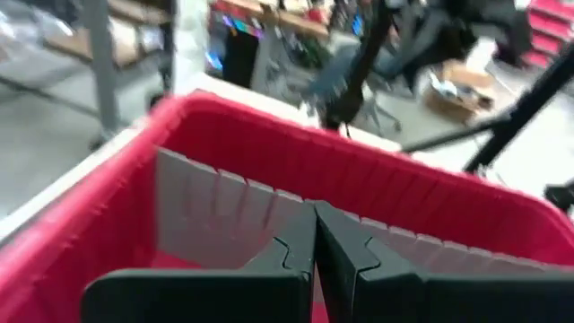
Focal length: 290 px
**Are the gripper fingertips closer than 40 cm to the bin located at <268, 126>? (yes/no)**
Yes.

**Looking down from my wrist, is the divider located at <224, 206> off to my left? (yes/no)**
Yes.

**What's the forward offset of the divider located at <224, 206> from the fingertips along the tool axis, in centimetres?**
20.4 cm.

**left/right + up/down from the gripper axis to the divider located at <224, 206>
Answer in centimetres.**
Left by 8.5 cm, down by 10.7 cm.

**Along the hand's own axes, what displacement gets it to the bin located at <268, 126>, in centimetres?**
Left by 3.8 cm, down by 2.9 cm, forward by 28.4 cm.

